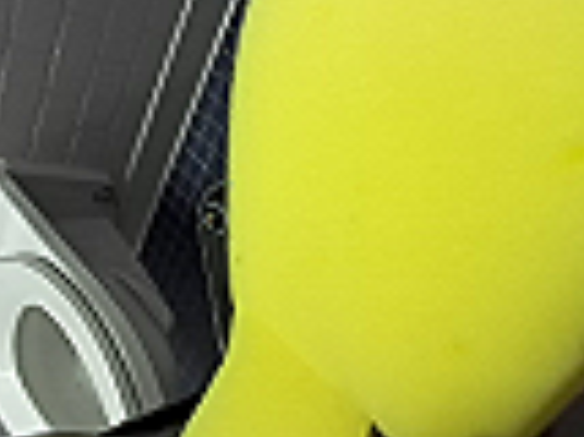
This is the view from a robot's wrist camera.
So how far away from us is the small white basin at pixel (35, 325) in this picture?
94.0 cm

So how far away from us is the surface at (2, 8) in this picture?
84.3 cm

So how far away from us is the surface at (79, 325) in this picture?
78.5 cm

